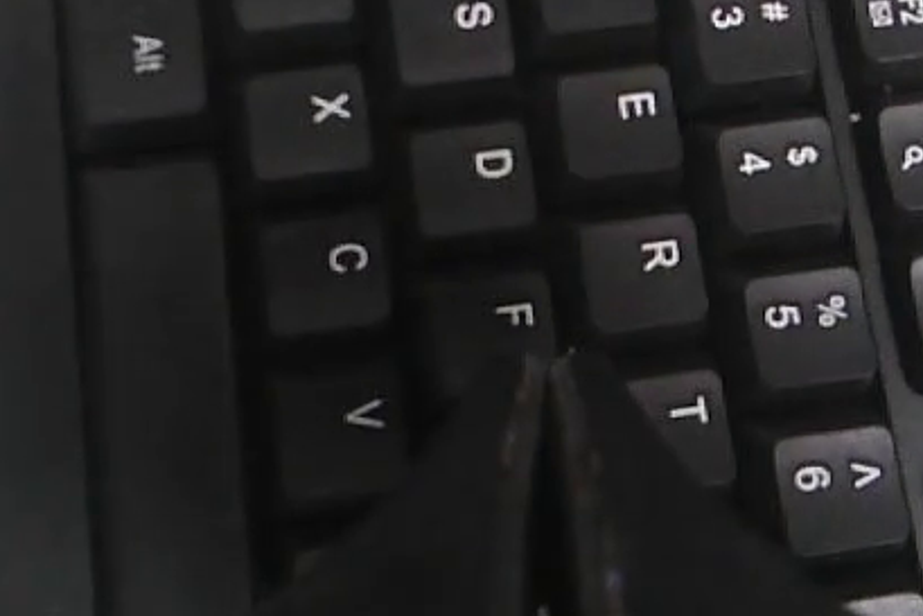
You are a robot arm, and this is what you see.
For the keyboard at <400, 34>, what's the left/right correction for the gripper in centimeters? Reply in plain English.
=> It's 1.7 cm to the left.
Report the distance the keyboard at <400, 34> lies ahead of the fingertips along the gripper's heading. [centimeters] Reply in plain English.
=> 3.6 cm more.
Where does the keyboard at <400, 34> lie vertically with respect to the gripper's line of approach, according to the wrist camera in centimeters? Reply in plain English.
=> 4.2 cm up relative to the gripper axis.
